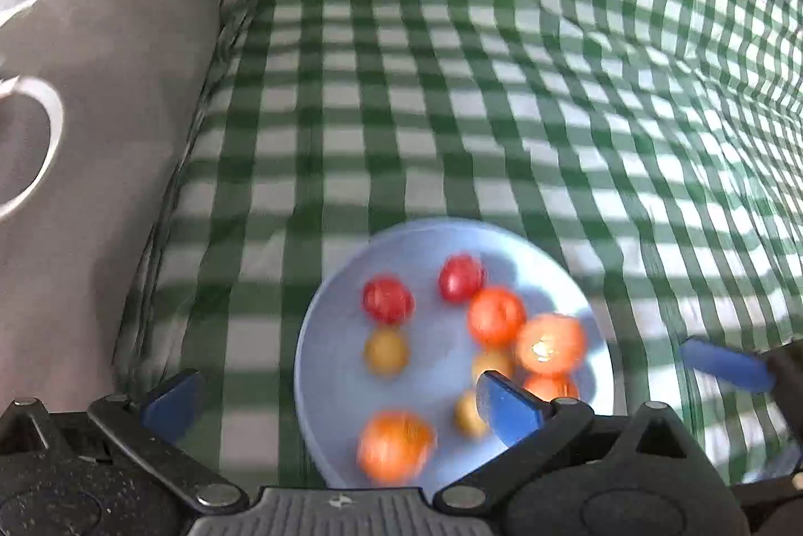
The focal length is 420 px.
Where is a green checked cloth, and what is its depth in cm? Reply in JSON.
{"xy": [577, 74], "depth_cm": 40.4}
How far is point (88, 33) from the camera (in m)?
0.18
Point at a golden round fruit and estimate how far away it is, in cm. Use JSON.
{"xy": [388, 353], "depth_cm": 23.1}
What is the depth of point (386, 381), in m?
0.23
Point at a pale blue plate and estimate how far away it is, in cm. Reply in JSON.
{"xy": [338, 395], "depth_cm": 21.8}
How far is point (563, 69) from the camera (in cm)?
40.5
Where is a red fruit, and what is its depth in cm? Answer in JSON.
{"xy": [462, 276], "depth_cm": 24.7}
